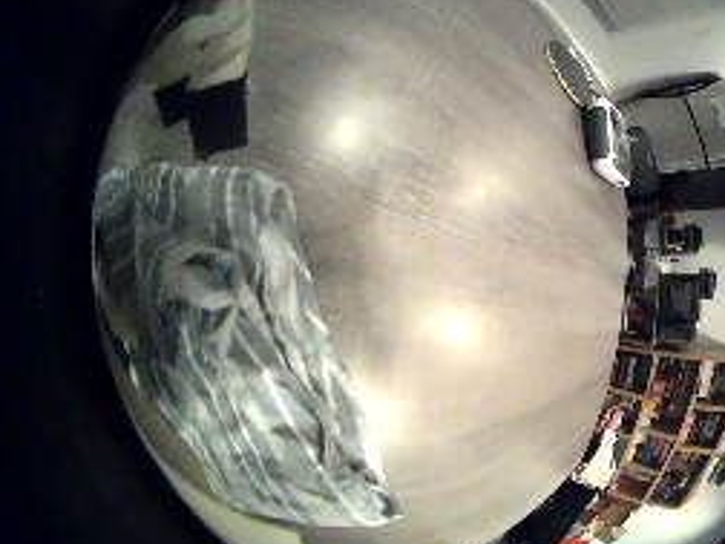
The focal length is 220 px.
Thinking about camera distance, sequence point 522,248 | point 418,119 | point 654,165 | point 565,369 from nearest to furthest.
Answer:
point 418,119 < point 522,248 < point 565,369 < point 654,165

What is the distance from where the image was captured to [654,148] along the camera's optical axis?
312mm

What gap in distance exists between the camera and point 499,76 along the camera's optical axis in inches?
5.59

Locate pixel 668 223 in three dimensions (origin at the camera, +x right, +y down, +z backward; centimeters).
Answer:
(210.3, -29.7, -41.2)

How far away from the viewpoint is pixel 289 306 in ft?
0.42

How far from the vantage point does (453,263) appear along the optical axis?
146 millimetres

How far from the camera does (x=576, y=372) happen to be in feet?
0.64

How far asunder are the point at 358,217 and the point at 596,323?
39.2 centimetres

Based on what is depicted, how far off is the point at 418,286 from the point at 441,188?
0.07 m

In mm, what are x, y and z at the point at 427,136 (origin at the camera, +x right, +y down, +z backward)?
(38, -98, -136)

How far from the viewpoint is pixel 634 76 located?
22.4 centimetres

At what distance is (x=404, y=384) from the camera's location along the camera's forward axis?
0.15 meters

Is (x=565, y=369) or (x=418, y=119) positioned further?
(x=565, y=369)

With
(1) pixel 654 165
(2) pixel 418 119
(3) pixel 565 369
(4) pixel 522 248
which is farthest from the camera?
(1) pixel 654 165

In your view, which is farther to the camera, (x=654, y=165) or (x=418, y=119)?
(x=654, y=165)

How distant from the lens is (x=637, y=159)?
0.38m

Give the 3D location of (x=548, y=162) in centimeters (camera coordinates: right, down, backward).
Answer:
(19.7, -12.8, -16.1)

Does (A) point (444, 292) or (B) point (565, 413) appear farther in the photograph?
(B) point (565, 413)

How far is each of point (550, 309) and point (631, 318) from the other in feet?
5.97

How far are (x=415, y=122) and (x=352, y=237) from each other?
0.307 ft

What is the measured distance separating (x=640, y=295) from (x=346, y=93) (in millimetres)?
2286

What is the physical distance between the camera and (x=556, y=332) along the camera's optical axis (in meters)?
0.18

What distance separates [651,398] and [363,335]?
209.0cm
